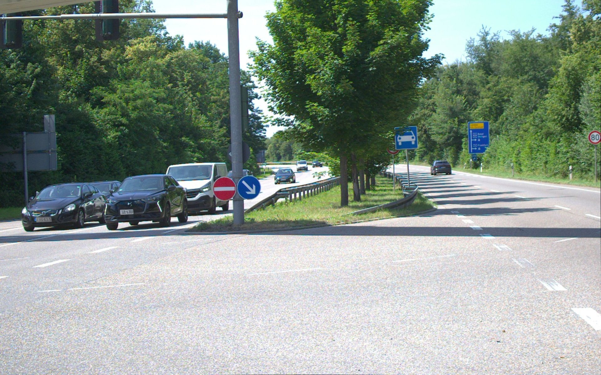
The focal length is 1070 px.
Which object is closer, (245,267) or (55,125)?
(245,267)

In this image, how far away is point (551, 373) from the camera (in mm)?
7985

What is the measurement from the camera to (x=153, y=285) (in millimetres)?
14179

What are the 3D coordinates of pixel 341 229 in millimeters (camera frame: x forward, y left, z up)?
(25666, -1033, -1094)

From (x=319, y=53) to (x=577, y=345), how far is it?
23.0m

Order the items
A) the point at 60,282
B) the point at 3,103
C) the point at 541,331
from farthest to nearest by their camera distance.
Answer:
the point at 3,103 > the point at 60,282 > the point at 541,331

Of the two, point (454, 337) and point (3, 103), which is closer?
point (454, 337)

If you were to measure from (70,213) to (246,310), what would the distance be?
73.1 feet

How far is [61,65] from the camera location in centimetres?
7096

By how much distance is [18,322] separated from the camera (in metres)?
10.9

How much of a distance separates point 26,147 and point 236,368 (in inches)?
1982

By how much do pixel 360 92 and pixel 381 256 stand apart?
48.2ft

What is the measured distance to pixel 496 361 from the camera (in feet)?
27.7

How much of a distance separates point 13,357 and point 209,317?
262 cm

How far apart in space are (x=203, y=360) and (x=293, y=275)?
21.9 ft

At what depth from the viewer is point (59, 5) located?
26.5 m

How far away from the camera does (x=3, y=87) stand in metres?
55.9

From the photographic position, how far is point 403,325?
34.1ft

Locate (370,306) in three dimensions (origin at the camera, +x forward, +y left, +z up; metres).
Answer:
(11.73, -0.78, -1.33)

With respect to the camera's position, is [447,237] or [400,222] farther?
[400,222]

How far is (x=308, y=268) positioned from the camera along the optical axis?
16.1 metres

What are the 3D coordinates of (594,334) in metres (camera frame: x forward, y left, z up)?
(9.57, -2.64, -1.34)

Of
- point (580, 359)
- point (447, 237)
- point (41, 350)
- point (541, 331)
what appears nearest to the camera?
point (580, 359)
